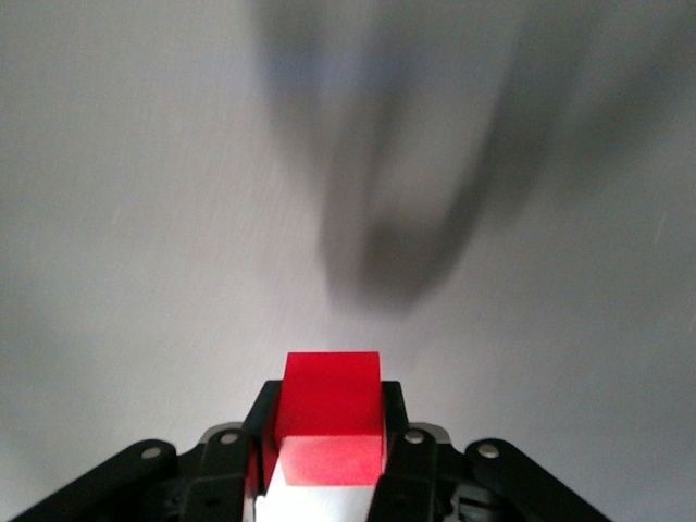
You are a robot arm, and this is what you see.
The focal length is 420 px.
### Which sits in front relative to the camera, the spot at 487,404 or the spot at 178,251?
spot at 178,251

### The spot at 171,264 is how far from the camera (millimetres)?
181

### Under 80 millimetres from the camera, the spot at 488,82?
no

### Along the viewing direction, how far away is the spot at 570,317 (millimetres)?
179

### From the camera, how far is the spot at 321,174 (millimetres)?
149

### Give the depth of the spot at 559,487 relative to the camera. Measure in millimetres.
94

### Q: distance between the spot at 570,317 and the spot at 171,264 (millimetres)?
173

